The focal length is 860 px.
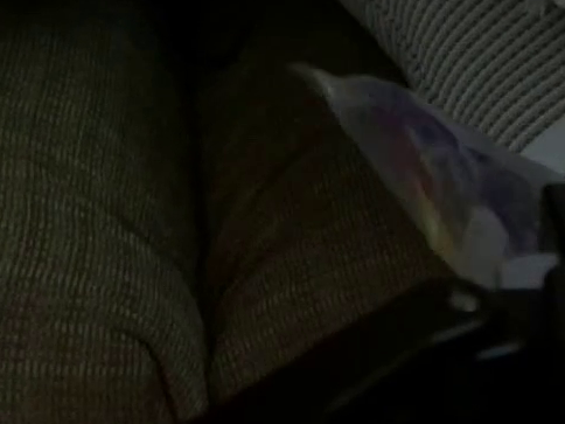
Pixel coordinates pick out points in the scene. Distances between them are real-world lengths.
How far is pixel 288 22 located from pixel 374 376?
0.52 metres

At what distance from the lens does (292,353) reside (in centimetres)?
46.6

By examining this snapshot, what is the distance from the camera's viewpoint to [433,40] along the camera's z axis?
18.11 inches

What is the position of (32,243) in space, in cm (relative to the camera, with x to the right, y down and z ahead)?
(-12.7, 1.5, 47.4)

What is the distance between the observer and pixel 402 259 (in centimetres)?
46.6

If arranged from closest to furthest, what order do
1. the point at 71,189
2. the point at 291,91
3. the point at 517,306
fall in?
the point at 517,306
the point at 71,189
the point at 291,91

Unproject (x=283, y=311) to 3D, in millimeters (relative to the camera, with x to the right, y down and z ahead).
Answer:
(2, 54, 480)

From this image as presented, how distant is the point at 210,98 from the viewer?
61.5cm

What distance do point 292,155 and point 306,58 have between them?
7.6cm

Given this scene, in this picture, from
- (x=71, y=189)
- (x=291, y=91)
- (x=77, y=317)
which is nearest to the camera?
(x=77, y=317)

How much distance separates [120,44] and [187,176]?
0.10 m

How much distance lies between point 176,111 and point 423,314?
1.660 ft

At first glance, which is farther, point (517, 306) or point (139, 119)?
point (139, 119)

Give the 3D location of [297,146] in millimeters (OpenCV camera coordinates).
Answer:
(10, -41, 541)

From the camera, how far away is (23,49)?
1.807 ft

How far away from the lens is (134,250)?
49.8 cm

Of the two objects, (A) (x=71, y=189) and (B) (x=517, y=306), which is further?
(A) (x=71, y=189)

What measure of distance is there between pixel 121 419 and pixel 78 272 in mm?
80

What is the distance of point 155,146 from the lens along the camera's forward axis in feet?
1.85

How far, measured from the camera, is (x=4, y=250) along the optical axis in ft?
1.53

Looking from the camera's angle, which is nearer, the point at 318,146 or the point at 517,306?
the point at 517,306

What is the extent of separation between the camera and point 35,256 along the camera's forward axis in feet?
1.54

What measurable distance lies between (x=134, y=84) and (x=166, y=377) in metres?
0.21
